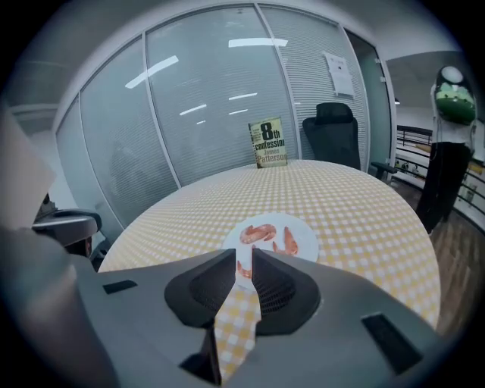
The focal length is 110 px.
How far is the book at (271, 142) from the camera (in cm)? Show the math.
Actual size ≈ 15.9 cm
Edge pixels: (253, 146), (283, 140)
Size in the image = √((283 - 253)² + (146 - 140)²) = 31 px
Depth = focal length · actual size / size in the image = 110 · 15.9 / 31 = 56.4 cm
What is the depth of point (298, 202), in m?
0.265
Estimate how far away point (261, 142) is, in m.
0.576
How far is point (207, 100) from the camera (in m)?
0.698
